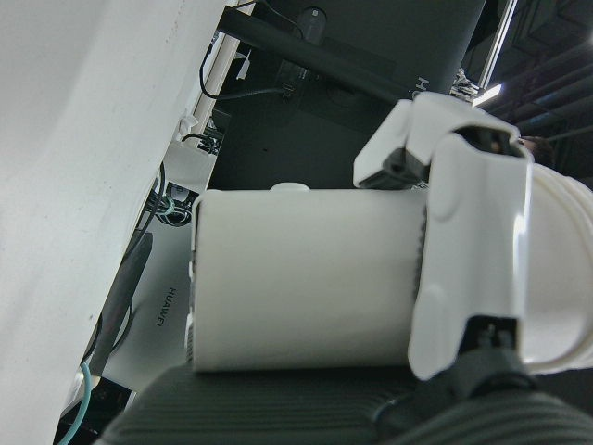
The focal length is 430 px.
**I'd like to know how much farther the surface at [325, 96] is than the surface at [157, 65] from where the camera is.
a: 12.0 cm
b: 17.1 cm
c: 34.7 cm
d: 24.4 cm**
c

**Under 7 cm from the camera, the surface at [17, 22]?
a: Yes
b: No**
b

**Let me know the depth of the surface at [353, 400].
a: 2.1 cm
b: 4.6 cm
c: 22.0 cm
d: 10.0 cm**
d

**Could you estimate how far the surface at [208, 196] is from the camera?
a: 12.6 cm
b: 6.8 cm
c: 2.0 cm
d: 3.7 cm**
a

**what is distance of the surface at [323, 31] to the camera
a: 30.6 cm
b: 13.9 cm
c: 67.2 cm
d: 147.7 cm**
c

